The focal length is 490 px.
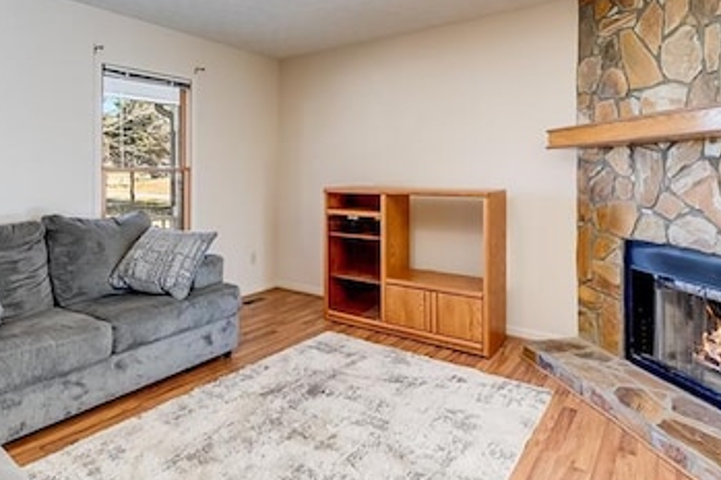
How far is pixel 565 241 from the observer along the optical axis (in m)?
3.51

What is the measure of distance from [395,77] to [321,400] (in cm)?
270

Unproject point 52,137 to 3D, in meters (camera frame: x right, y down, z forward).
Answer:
(-2.08, -0.70, 3.03)

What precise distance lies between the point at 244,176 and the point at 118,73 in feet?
4.97

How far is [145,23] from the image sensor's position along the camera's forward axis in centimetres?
344

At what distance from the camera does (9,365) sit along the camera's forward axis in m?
2.10

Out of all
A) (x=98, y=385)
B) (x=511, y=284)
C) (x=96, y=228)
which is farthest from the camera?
(x=511, y=284)

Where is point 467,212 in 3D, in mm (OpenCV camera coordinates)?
(809, -255, 3874)

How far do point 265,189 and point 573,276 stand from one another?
2.86m

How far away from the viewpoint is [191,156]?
13.1ft

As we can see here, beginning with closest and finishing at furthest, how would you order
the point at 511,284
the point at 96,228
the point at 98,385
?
the point at 98,385 < the point at 96,228 < the point at 511,284

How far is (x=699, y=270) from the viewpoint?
2.57 metres

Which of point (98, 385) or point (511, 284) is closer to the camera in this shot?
point (98, 385)

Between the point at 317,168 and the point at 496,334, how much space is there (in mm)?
2211

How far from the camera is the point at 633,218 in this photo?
2.94 metres

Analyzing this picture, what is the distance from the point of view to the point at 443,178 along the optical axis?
3.98 meters

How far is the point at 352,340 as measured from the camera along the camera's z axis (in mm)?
3591

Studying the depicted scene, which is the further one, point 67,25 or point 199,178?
point 199,178

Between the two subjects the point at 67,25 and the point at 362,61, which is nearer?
the point at 67,25

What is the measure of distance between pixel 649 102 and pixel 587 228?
0.89 metres

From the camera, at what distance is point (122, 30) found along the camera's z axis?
3.30 metres

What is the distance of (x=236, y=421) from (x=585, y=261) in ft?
7.81

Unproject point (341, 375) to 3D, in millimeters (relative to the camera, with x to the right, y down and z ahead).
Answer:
(-133, 757, 2989)
